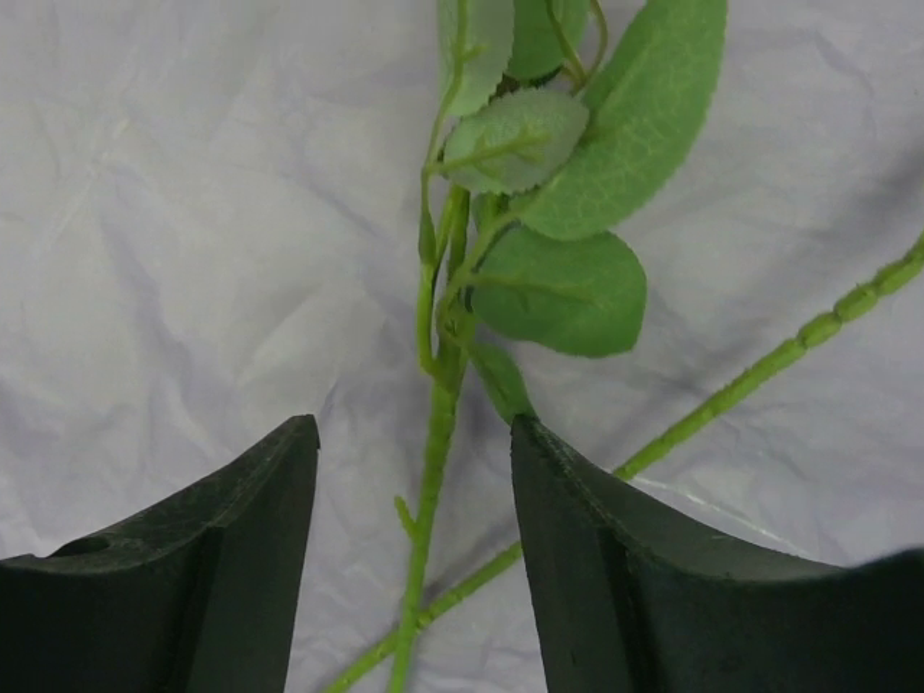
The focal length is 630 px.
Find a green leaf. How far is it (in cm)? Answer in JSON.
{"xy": [560, 292], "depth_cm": 12.7}
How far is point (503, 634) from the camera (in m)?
0.20
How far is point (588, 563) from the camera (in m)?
0.08
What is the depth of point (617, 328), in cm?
12.7
